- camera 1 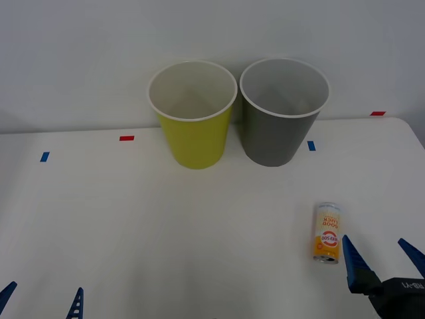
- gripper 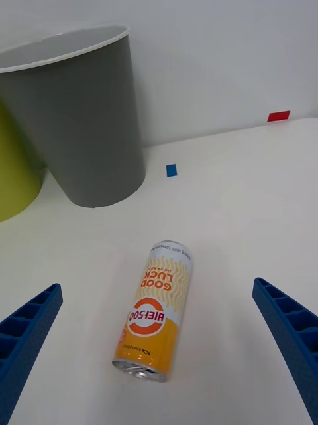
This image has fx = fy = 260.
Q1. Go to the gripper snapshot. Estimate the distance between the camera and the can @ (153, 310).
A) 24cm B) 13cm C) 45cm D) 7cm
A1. A) 24cm

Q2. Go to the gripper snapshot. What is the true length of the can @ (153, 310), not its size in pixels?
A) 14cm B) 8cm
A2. A) 14cm

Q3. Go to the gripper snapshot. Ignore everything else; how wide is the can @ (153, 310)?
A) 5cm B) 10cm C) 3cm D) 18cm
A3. A) 5cm

